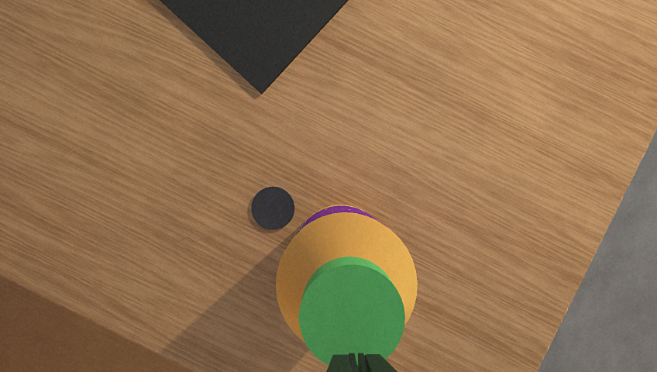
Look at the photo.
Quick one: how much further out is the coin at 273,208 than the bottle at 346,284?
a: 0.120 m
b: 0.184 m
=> a: 0.120 m
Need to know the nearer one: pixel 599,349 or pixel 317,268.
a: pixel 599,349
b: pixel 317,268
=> b: pixel 317,268
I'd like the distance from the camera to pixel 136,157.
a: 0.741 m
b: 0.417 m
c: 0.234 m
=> c: 0.234 m
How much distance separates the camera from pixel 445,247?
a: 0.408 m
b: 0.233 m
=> b: 0.233 m
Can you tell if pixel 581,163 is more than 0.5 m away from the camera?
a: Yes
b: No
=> b: No
